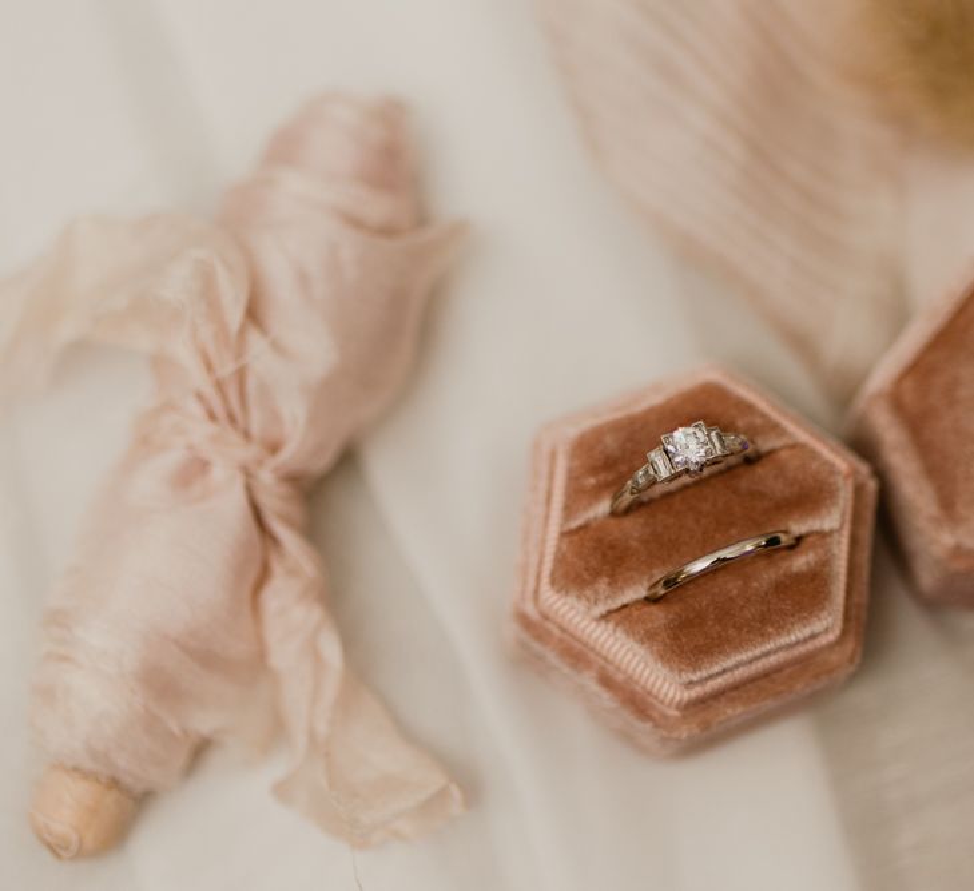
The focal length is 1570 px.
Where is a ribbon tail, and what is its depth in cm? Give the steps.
Pixel: (342, 728)
Edges: (273, 560), (398, 838)
Span in the image = sqrt((398 - 273)**2 + (838 - 560)**2) = 305 px
Actual span ~ 3.9 cm
Depth = focal length * actual span / span in the image = 1570 * 3.9 / 305 = 20.1 cm
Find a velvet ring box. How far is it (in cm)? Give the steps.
Pixel: (684, 521)
Edges: (513, 615), (874, 513)
Span in the image = sqrt((874 - 513)**2 + (615 - 513)**2) = 375 px
Actual span ~ 4.8 cm
Depth = focal length * actual span / span in the image = 1570 * 4.8 / 375 = 20.1 cm
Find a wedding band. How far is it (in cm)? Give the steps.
Pixel: (719, 561)
Edges: (645, 592), (799, 536)
Span in the image = sqrt((799 - 645)**2 + (592 - 536)**2) = 164 px
Actual span ~ 2.0 cm
Depth = focal length * actual span / span in the image = 1570 * 2.0 / 164 = 19.1 cm
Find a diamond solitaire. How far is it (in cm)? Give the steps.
Pixel: (679, 460)
Edges: (612, 497), (735, 433)
Span in the image = sqrt((735 - 612)**2 + (497 - 433)**2) = 139 px
Actual span ~ 1.7 cm
Depth = focal length * actual span / span in the image = 1570 * 1.7 / 139 = 19.2 cm
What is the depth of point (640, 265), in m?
0.237
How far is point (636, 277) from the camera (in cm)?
23.6
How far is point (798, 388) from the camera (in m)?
0.232
